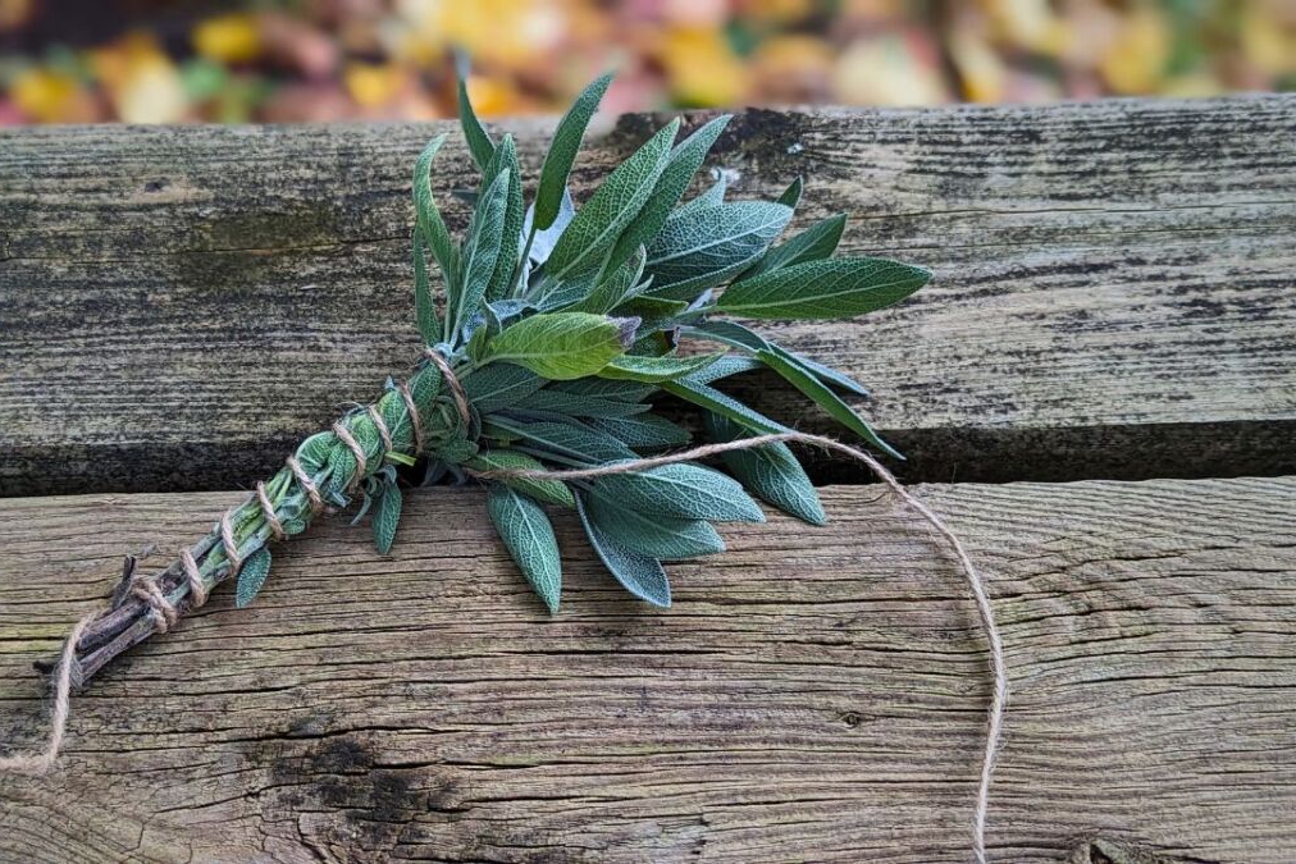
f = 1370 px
the depth at the fuzzy green leaf at 825,289 in cm? 39.2 centimeters
Which object, the bundled stems or the spot at pixel 170,268, has more distance to the camera? the spot at pixel 170,268
Distance from camera to the spot at pixel 242,252 minus distance to the bundle tied with twine at 569,391: what is it in cm? 6.2 centimeters
Depth of the spot at pixel 611,711 from the viewer in cm? 39.6 centimeters
Tell me the distance from the viewpoint to the spot at pixel 849,589. In cm, please. 41.3 centimeters
